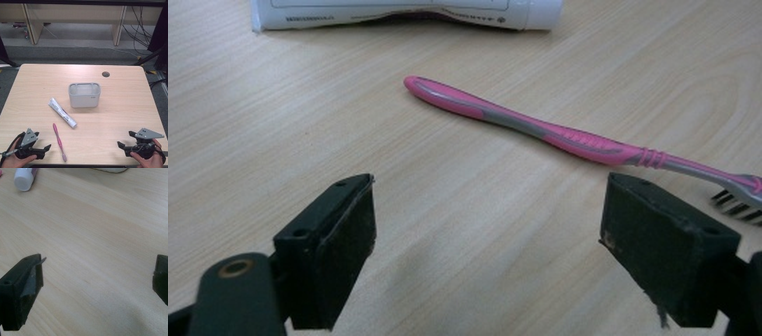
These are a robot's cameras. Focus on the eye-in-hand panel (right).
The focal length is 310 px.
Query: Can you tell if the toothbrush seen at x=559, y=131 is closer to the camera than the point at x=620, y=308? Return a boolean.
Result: false
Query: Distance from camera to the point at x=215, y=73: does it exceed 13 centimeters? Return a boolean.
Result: true
